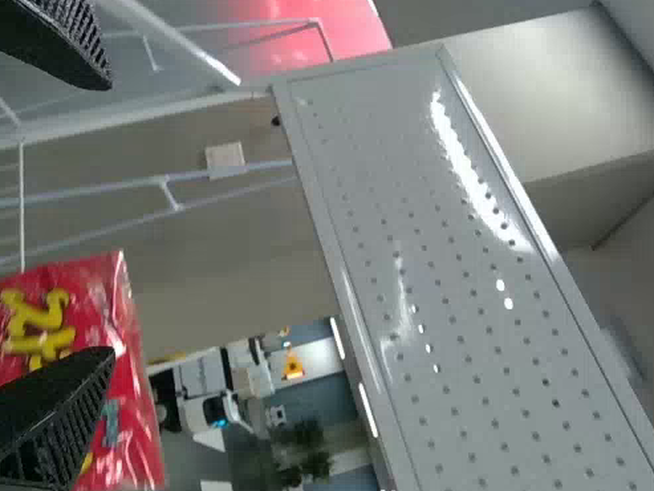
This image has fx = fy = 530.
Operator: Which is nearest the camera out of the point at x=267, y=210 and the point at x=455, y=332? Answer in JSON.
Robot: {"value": "point at x=455, y=332"}
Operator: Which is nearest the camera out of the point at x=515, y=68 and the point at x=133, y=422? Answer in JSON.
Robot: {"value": "point at x=133, y=422"}
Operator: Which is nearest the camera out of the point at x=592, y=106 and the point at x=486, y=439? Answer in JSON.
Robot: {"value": "point at x=486, y=439"}
